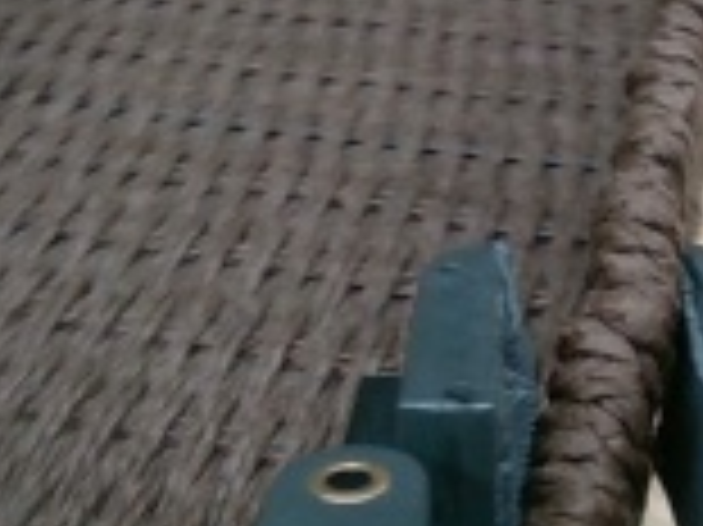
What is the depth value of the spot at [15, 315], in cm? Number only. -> 24
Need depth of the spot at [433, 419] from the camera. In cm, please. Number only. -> 8
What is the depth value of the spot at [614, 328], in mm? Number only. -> 93
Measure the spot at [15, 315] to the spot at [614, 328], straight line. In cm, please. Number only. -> 18
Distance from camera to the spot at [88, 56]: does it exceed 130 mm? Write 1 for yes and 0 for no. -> 1
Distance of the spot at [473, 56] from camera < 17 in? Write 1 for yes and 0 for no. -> 1
